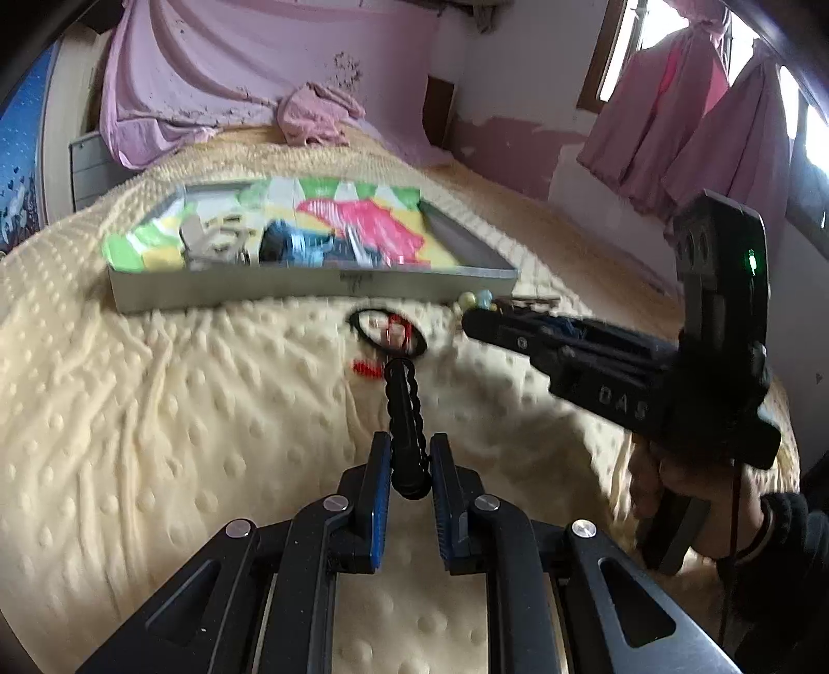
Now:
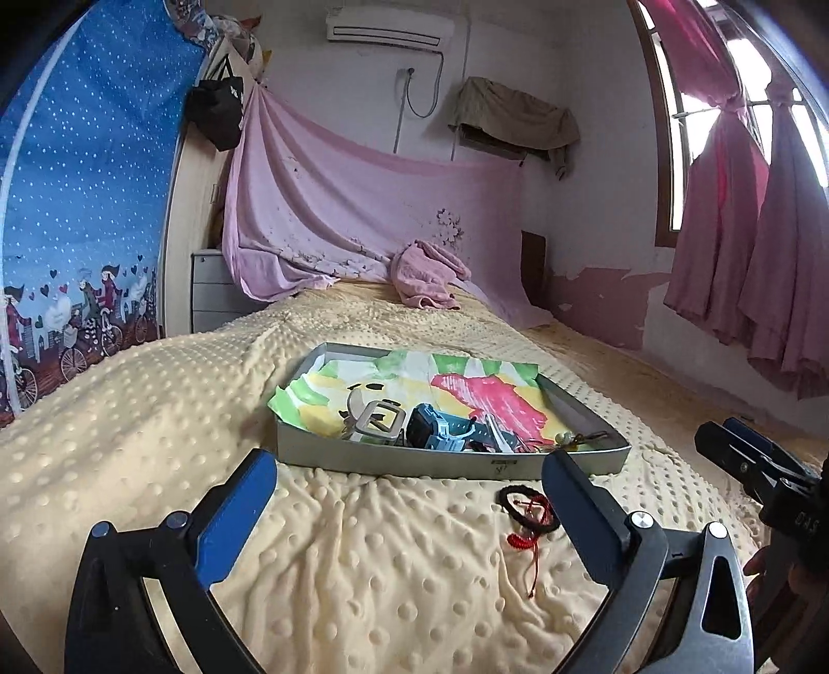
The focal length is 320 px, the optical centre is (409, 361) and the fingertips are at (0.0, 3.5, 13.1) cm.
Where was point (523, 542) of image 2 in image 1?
[373, 371]
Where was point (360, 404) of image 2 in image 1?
[198, 231]
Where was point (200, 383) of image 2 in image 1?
[54, 261]
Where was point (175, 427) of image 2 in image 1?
[27, 313]
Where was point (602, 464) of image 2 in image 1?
[483, 288]
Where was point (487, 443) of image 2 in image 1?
[346, 258]
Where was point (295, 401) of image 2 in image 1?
[137, 246]
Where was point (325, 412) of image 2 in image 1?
[173, 253]
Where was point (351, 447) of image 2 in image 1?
[186, 277]
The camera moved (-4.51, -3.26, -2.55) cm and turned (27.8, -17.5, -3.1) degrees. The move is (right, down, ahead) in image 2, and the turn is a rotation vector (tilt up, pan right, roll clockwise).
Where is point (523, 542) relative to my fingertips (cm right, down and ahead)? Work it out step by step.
Match in image 1: (373, 371)
Lens distortion: too large to triangulate
Depth by eye ≈ 17.6 cm
Right of the camera ≈ 7.5 cm
Down from the camera ≈ 11.9 cm
Offset = (right, down, depth) - fingertips = (7.5, 11.9, 17.6) - (0.0, 3.5, 13.1) = (7.5, 8.4, 4.5) cm
Between the fingers? no
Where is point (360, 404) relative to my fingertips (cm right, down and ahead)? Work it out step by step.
Match in image 1: (198, 231)
Lens distortion: too large to triangulate
Depth by eye ≈ 27.3 cm
Right of the camera = (x - centre x) × depth / focal length = (360 - 409) × 27.3 / 320 = -4.2 cm
Down from the camera = (y - centre y) × depth / focal length = (404 - 361) × 27.3 / 320 = 3.7 cm
Offset = (right, down, depth) - fingertips = (-4.2, 3.7, 27.3) - (0.0, 3.5, 13.1) = (-4.2, 0.2, 14.2) cm
Between the fingers? no
